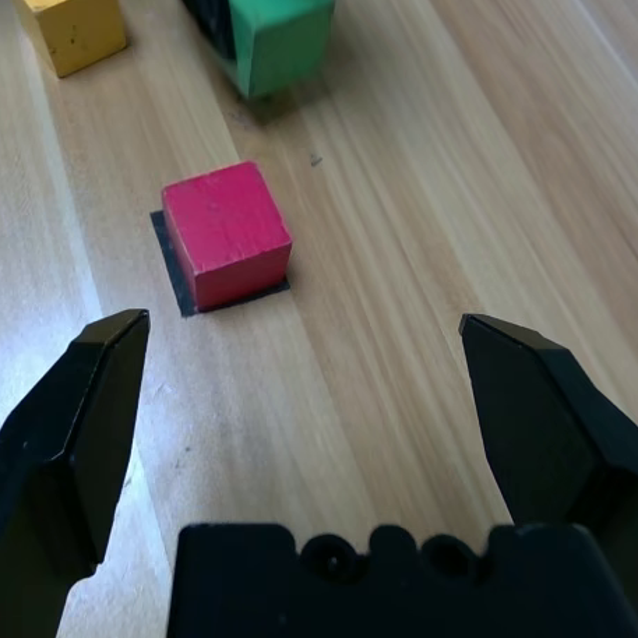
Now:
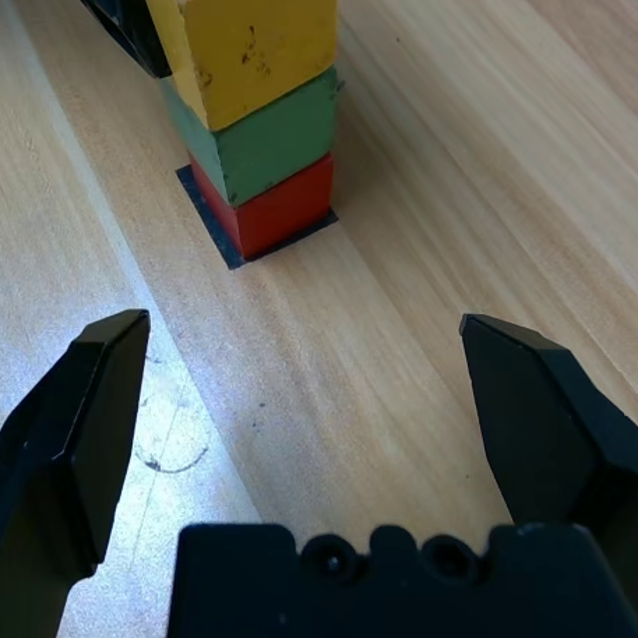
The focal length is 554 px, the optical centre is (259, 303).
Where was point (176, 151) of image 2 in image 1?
[154, 195]
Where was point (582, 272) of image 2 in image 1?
hidden
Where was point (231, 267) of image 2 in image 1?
[183, 315]
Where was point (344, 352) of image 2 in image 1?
[270, 413]
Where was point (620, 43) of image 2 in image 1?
[569, 173]
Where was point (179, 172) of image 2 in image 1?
[153, 215]
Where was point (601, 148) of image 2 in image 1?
[533, 266]
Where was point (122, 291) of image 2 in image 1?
[78, 319]
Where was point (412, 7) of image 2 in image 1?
[396, 100]
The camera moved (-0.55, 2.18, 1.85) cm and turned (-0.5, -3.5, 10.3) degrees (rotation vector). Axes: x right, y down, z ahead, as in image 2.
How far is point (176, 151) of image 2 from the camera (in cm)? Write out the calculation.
In image 1: (154, 195)
Lens distortion: small
With the camera's turn undone = (154, 195) rotated by (0.5, 3.5, -10.3) degrees = (171, 209)
Disparity in y = 209 − 151 = 58 px
Pixels from centre = 209 − 303 = -94 px
Depth = (focal length × move down − pixels from centre × move ahead) ÷ disparity = (554 × 2.18 − (-94) × 1.85) ÷ 58 = (1207.72 − (-173.9)) ÷ 58 = 1381.62 ÷ 58 = 23.8 cm
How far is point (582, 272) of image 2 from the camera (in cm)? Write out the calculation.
In image 1: hidden, so can't triangulate
Estimated depth ≈ 21.1 cm
